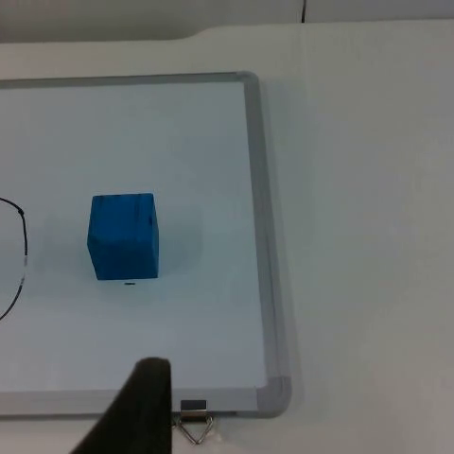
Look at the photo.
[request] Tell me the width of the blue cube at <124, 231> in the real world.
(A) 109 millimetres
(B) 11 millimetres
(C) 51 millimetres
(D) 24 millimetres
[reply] (C) 51 millimetres
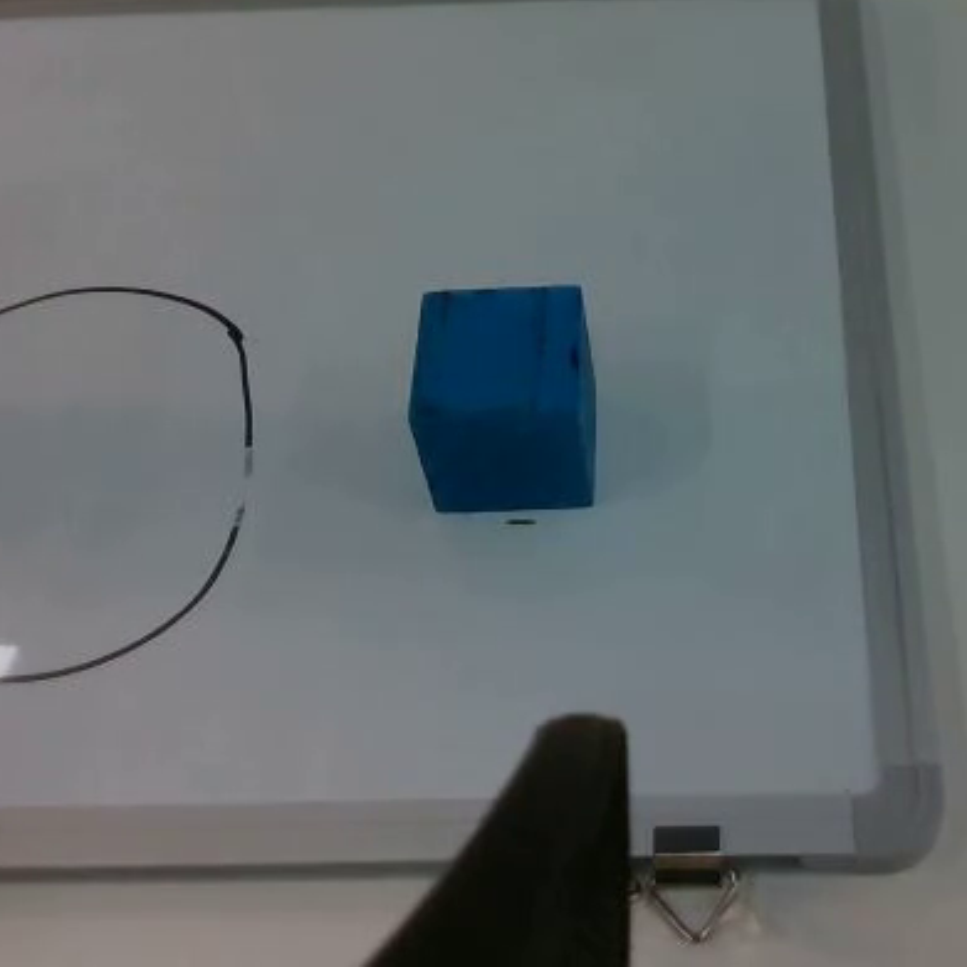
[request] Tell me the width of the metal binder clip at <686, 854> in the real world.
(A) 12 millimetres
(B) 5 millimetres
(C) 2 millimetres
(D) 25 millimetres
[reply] (D) 25 millimetres
